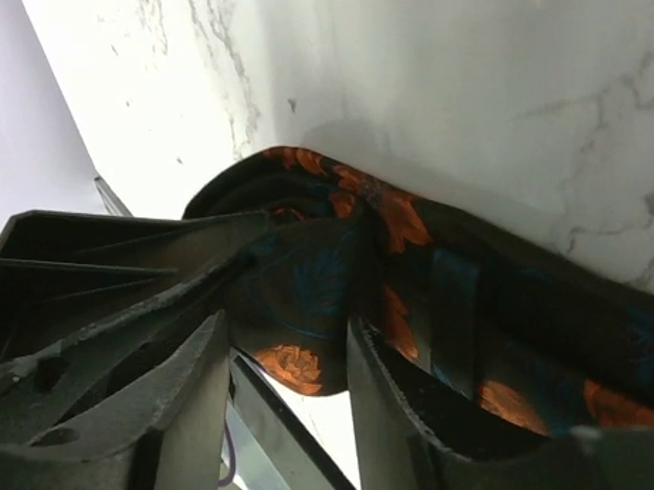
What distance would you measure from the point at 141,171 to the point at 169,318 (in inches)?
12.28

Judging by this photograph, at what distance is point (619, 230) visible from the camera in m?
0.09

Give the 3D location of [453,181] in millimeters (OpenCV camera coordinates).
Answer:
(28, -14, 124)

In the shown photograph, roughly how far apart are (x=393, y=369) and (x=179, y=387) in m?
0.04

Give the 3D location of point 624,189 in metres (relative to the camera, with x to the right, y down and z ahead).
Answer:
(0.047, -0.009, 0.090)

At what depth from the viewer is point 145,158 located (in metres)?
0.40

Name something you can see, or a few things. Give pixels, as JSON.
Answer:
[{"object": "folded tie", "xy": [483, 334]}]

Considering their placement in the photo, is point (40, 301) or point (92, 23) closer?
point (40, 301)

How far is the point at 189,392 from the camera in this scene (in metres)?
0.09

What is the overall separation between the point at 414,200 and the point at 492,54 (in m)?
0.04

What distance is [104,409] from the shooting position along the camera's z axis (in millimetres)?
83

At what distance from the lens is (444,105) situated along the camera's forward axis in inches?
4.53

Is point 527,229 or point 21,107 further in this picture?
point 21,107

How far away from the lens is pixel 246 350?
162mm

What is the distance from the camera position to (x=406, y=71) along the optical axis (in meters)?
0.12

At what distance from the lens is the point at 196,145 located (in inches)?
10.74

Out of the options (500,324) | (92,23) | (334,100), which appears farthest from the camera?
(92,23)
